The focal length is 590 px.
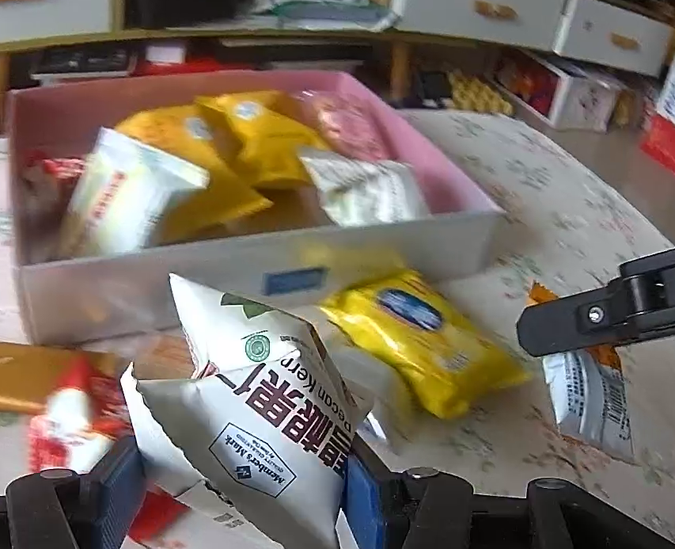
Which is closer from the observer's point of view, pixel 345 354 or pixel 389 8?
pixel 345 354

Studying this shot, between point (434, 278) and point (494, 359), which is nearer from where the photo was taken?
point (494, 359)

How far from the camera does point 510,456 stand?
9.67 inches

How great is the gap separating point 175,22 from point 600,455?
37.81 inches

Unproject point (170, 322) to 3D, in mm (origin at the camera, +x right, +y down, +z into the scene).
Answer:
(-75, 22, 260)

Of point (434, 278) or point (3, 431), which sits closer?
point (3, 431)

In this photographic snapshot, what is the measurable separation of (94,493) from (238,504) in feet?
0.12

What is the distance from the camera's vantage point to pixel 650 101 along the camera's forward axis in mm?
1560

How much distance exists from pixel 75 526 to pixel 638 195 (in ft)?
4.88

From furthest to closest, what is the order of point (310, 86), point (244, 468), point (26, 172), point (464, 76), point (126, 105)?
point (464, 76) > point (310, 86) > point (126, 105) > point (26, 172) > point (244, 468)

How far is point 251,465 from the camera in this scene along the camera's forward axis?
12.3 centimetres

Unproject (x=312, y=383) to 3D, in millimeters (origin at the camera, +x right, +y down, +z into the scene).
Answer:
(-5, 24, 128)

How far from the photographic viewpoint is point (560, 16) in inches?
49.80

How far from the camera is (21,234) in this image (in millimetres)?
238

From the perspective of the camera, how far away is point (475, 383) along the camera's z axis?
24.7 cm

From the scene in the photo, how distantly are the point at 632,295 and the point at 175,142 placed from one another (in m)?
0.24

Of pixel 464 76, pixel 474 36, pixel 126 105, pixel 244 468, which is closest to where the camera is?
pixel 244 468

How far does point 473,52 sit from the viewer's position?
153.2 centimetres

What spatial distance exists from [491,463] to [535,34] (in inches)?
50.47

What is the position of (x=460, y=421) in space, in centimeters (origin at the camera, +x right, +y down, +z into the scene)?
(5.6, 6.4, 25.5)

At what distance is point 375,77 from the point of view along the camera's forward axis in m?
1.36

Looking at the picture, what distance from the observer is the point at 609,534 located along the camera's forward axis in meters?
0.08

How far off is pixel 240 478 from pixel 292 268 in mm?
156
